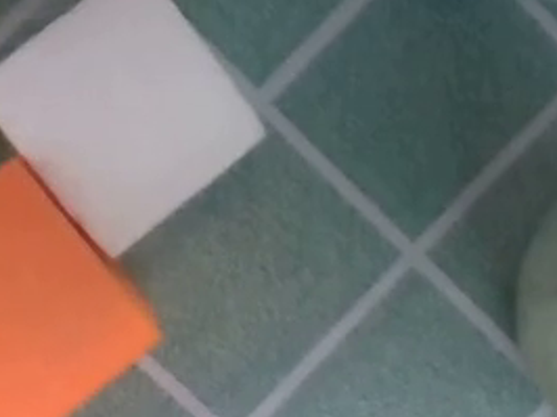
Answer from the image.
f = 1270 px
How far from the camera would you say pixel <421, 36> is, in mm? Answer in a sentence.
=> From the lens, pixel <421, 36> is about 246 mm away.
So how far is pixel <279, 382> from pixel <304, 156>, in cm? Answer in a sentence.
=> In the real scene, pixel <279, 382> and pixel <304, 156> are separated by 4.4 cm, point to point.
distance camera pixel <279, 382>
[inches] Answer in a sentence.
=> Looking through the camera, pixel <279, 382> is about 9.6 in away.
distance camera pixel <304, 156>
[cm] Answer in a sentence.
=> Pixel <304, 156> sits 24.4 cm from the camera.
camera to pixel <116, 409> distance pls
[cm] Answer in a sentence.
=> The camera is separated from pixel <116, 409> by 24.1 cm.
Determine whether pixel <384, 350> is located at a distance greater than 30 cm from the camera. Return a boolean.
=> false
